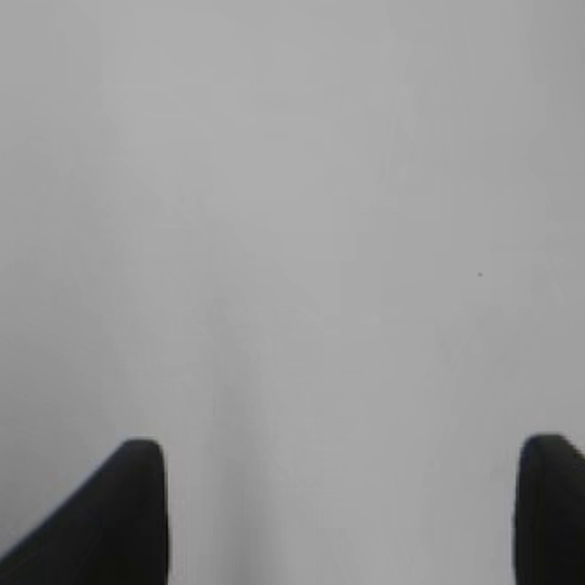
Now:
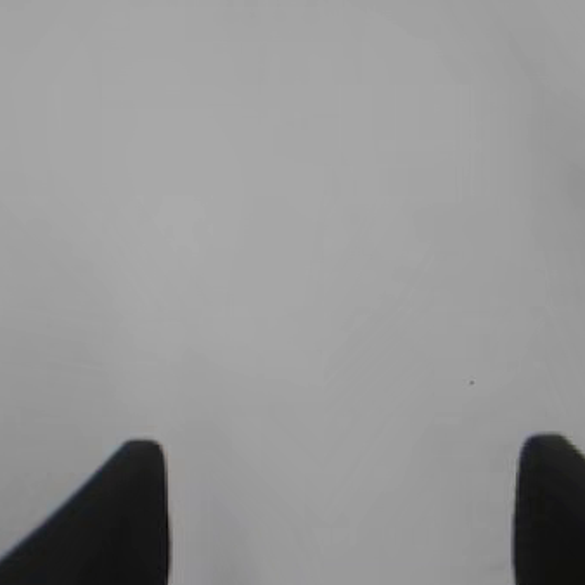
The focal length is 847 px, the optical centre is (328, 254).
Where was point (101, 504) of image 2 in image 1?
on the gripper
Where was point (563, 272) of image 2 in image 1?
[580, 157]
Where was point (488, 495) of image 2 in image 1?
[487, 402]
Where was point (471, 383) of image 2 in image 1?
[474, 281]
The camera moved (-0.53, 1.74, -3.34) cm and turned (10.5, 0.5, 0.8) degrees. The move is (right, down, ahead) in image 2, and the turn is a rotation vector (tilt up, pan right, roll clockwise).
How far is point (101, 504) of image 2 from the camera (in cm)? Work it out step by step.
Same point in image 1: it moves with the camera, so can't triangulate
Depth by eye: about 9.7 cm
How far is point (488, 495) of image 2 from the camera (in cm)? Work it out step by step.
Same point in image 1: (487, 402)
Lens distortion: small
With the camera's turn undone = (487, 402) rotated by (-10.5, -0.5, -0.8) degrees = (490, 566)
Parallax in y = 566 - 495 = 71 px
Pixels from centre = 566 - 254 = 312 px
Depth = (focal length * move down - pixels from centre * move ahead) / parallax = (847 * 1.74 - 312 * (-3.34)) / 71 = (1473.78 - (-1042.08)) / 71 = 2515.86 / 71 = 35.4 cm
